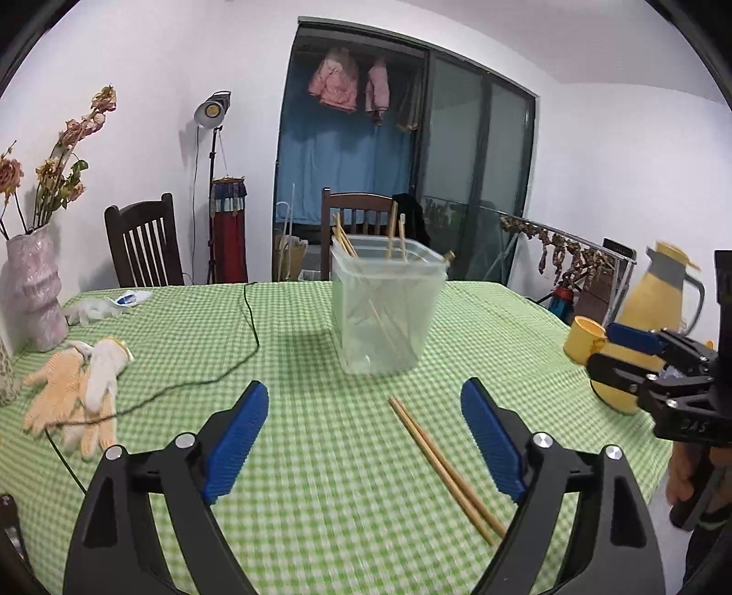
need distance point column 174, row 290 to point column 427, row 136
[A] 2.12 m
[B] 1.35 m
[A] 2.12 m
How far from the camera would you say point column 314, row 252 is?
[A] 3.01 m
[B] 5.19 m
[A] 3.01 m
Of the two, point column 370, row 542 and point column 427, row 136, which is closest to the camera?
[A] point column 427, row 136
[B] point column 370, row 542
[B] point column 370, row 542
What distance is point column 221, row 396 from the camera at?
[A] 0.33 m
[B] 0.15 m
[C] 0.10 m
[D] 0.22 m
[A] 0.33 m
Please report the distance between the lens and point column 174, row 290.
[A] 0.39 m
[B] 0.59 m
[B] 0.59 m
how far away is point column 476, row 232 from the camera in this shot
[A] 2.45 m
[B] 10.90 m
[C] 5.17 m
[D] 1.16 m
[A] 2.45 m
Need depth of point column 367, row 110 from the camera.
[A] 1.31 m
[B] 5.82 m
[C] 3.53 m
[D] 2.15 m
[D] 2.15 m
